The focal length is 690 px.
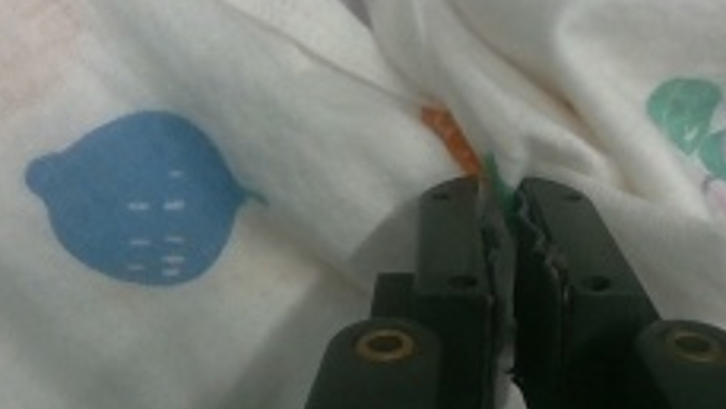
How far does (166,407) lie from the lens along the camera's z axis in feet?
0.294

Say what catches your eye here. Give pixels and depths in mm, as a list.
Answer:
- garment [156,198]: 96 mm

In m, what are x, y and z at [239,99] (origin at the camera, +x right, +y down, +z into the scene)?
(-0.017, -0.015, 0.100)

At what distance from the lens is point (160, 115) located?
0.324 feet

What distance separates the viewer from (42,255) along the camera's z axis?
0.299 feet

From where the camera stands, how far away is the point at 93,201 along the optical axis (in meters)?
0.094

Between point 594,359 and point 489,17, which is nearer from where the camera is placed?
point 594,359

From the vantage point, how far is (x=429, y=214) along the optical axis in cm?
9.0

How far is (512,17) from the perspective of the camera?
10.3 centimetres

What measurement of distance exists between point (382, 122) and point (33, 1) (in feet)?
0.163

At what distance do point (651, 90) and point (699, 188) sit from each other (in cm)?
1.7

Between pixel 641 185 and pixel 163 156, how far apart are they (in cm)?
6.9

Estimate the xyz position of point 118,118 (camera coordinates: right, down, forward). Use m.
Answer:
(-0.033, -0.012, 0.097)

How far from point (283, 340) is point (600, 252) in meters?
0.044

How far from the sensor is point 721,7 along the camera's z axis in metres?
0.095

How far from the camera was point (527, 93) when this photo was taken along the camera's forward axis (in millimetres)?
103

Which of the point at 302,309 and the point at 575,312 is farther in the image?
the point at 302,309
